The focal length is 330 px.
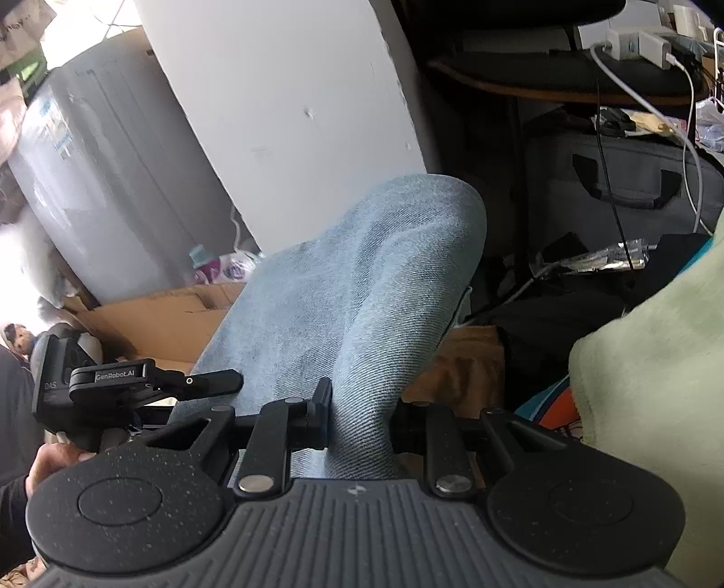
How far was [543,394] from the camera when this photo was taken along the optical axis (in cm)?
25.6

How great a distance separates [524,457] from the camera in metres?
0.063

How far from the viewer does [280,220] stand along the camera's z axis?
391 millimetres

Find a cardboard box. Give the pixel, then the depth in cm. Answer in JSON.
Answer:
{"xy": [172, 321], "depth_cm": 64.6}

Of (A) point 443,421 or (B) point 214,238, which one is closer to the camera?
(A) point 443,421

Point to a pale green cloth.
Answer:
[657, 384]

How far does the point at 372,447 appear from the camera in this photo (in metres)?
0.095

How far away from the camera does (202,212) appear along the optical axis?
71.2 cm

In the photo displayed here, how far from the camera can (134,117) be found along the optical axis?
1.678 feet

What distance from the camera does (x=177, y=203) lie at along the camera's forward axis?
0.648 meters

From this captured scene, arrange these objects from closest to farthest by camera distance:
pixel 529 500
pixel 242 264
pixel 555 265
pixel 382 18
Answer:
pixel 529 500 < pixel 382 18 < pixel 555 265 < pixel 242 264

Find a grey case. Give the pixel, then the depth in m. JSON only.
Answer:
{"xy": [556, 188], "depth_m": 0.425}

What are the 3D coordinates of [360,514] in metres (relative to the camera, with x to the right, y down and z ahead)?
(0.000, 0.036, 0.051)

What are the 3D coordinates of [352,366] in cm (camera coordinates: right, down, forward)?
(-0.2, 1.9, 10.8)

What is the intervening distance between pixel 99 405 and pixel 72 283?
90.4cm

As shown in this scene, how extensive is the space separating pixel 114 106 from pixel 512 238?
848 mm

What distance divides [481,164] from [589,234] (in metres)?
0.272

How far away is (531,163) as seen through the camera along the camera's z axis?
1.445ft

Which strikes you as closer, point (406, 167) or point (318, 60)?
point (318, 60)

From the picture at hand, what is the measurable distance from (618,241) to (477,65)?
1.023 feet
